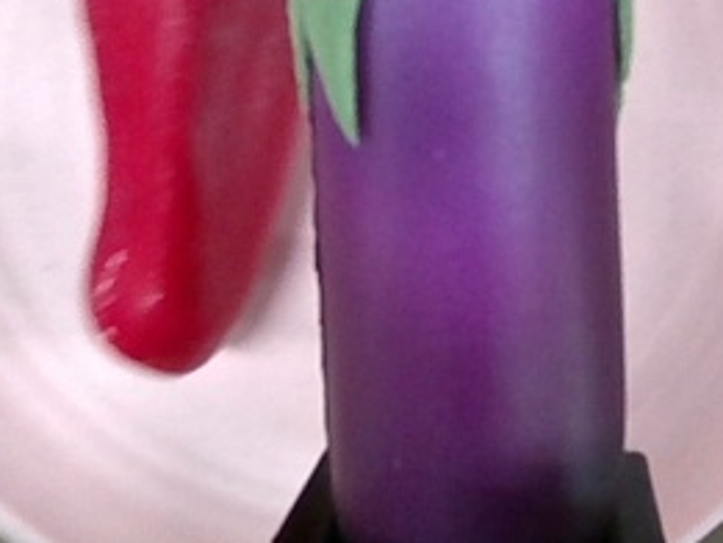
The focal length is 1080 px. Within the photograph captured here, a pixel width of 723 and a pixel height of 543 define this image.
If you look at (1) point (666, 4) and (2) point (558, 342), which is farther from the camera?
(1) point (666, 4)

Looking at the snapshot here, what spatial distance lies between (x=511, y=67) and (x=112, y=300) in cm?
11.6

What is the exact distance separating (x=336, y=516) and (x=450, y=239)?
2.01 inches

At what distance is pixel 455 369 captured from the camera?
0.383 ft

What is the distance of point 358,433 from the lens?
0.126 m

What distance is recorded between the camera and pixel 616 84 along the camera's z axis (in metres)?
0.116

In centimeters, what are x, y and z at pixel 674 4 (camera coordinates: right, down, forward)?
(5.8, -5.0, 19.2)

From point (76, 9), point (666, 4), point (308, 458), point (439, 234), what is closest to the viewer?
point (439, 234)

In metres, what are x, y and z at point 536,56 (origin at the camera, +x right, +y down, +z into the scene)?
(0.018, -0.022, 0.107)

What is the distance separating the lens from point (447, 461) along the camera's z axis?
0.395 ft

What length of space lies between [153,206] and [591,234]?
98 mm

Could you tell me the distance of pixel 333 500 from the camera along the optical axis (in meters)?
0.137

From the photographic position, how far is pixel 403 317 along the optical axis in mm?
117

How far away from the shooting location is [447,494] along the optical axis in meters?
0.122

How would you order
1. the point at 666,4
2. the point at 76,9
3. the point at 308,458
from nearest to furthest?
the point at 666,4 → the point at 76,9 → the point at 308,458

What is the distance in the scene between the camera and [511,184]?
11.0cm

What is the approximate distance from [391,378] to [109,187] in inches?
3.64

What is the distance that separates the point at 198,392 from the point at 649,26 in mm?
119

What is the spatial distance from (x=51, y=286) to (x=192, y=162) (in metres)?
0.056

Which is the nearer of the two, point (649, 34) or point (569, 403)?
point (569, 403)

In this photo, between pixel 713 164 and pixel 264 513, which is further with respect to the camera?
pixel 264 513

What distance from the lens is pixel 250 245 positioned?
0.209 meters

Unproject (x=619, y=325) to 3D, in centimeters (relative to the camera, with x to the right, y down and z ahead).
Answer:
(3.0, 0.6, 12.6)
